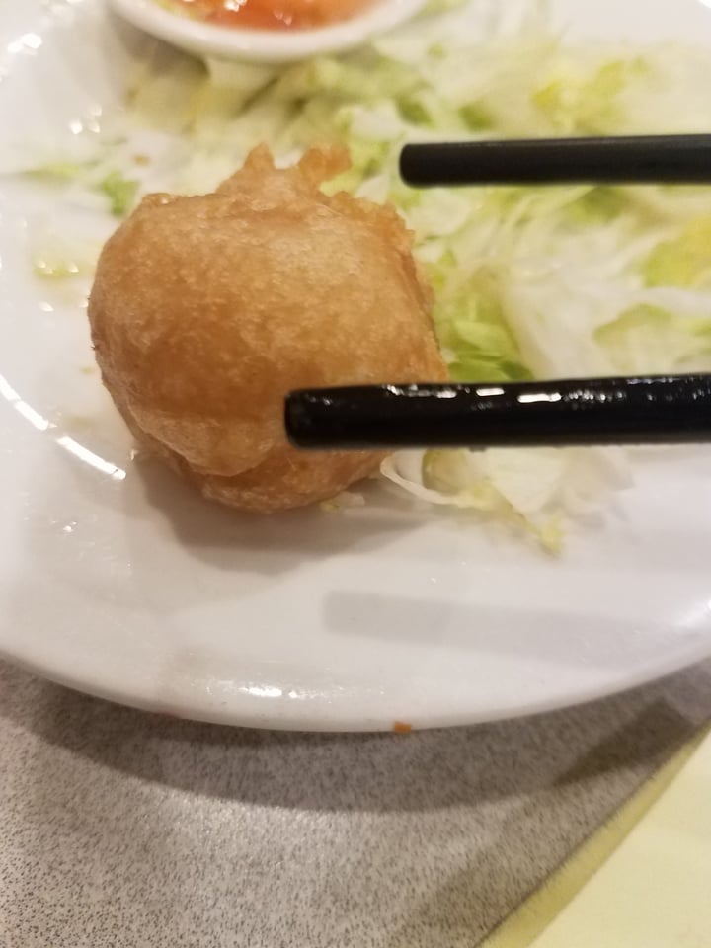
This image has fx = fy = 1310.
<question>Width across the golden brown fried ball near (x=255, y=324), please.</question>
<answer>4.5 cm</answer>
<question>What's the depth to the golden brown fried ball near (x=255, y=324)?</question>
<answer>16.6 cm</answer>
